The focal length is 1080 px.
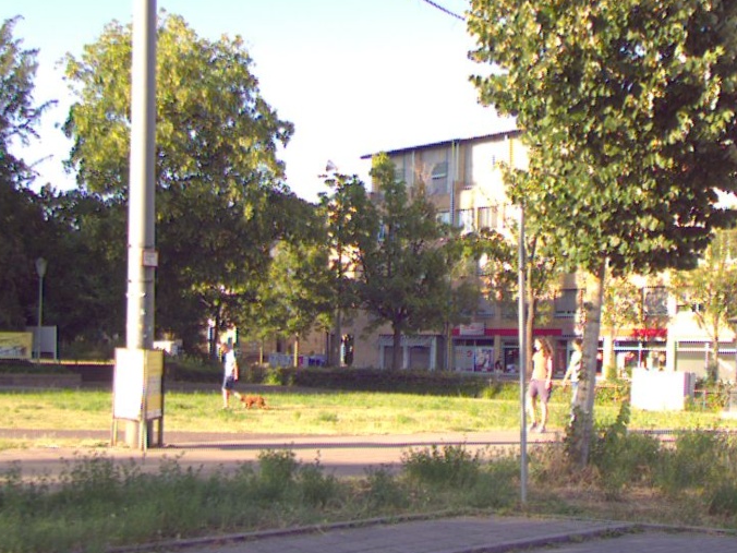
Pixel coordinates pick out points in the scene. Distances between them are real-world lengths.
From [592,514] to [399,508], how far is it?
1.79 meters

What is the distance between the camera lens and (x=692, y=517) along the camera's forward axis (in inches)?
411

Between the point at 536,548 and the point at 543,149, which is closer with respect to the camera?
the point at 536,548

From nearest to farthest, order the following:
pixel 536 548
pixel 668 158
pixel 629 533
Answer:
pixel 536 548 → pixel 629 533 → pixel 668 158

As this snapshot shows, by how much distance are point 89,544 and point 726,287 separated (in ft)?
226

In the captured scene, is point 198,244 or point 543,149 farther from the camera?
point 198,244

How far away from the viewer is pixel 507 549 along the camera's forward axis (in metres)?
8.43

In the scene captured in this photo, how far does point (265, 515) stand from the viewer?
887cm

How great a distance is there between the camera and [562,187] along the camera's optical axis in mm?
13456

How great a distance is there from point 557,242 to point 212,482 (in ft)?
17.8

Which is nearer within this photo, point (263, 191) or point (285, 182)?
point (263, 191)

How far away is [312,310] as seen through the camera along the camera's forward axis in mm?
60702

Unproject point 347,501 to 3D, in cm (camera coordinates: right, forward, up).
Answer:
(-19, 943, -191)

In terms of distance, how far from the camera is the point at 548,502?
1058 cm

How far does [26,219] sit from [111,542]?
40855 millimetres

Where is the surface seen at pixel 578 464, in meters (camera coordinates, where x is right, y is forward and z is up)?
(2.34, 12.05, -2.03)

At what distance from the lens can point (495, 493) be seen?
1028 centimetres

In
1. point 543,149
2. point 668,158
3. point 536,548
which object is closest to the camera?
point 536,548

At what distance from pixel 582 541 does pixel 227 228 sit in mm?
36739

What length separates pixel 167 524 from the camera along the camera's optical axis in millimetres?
8113

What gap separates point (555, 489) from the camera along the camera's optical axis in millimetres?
11429

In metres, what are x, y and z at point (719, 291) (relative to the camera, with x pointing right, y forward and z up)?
(22.55, 70.49, -1.02)

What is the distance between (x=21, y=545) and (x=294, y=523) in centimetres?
228
